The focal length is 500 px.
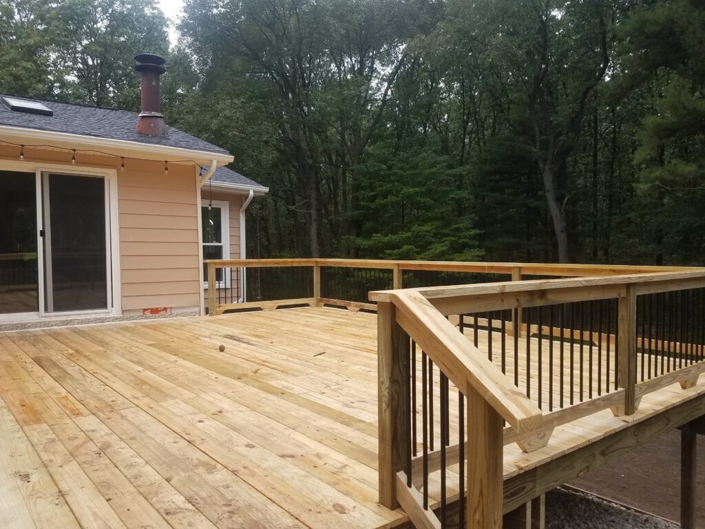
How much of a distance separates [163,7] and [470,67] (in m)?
12.5

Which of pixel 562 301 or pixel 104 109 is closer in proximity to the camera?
pixel 562 301

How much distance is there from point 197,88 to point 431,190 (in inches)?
317

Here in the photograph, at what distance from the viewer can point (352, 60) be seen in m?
16.8

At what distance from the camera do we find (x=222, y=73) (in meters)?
15.3

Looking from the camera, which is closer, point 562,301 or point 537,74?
point 562,301

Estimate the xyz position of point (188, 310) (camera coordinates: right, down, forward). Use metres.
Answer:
(-2.22, 0.62, 6.79)

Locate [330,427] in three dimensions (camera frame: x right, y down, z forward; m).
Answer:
(-0.12, 0.88, 2.69)

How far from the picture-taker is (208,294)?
693 centimetres

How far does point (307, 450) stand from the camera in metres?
2.37

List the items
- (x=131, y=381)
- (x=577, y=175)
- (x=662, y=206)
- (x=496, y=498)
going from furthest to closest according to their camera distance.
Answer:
(x=577, y=175) → (x=662, y=206) → (x=131, y=381) → (x=496, y=498)

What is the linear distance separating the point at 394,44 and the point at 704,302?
48.7 feet

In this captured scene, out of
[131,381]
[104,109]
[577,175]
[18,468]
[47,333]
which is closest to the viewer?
[18,468]

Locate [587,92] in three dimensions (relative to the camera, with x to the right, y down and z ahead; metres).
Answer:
(6.54, -4.78, 13.88)

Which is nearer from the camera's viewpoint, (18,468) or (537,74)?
(18,468)

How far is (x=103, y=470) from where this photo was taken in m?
2.15

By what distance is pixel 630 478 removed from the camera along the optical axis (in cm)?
608

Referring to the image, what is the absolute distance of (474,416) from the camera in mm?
1480

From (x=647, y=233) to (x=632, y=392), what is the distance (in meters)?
13.5

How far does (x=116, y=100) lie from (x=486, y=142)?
1272 cm

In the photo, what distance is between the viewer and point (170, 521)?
1.76m

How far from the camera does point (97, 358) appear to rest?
432 cm

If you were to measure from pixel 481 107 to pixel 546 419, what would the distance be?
18.0 meters
